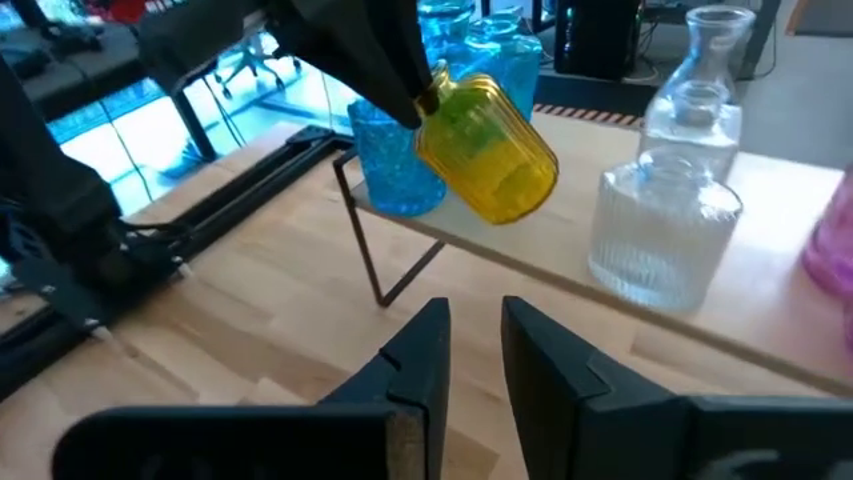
**would 6 cm of forward travel leave the gripper short of the yellow vase at [481, 147]**
yes

**How far must the arm move sideways so the gripper is aligned with the ribbed pink vase at [828, 254]?**
right 20.9 cm

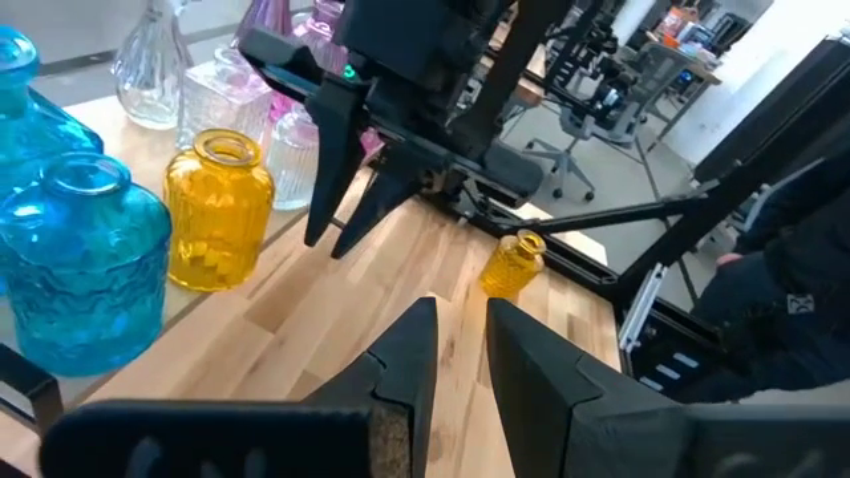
**would 10 cm of forward travel leave the gripper short of the yellow vase at [219, 186]**
yes

**How far must the arm move sideways so the gripper is aligned with the yellow vase at [219, 186]?**
left 12.5 cm

